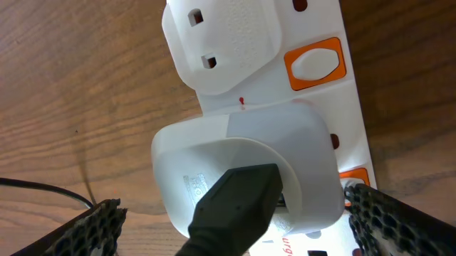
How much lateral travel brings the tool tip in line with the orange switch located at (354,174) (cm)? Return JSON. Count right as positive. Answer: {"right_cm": 5.5}
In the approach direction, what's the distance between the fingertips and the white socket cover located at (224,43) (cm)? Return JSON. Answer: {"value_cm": 2.9}
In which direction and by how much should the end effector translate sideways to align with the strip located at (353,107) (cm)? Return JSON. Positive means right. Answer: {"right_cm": 5.0}
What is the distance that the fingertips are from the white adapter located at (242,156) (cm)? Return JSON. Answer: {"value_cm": 3.6}
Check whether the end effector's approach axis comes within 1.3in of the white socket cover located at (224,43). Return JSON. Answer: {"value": false}
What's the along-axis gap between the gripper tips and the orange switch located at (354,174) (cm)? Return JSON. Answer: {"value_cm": 0.9}
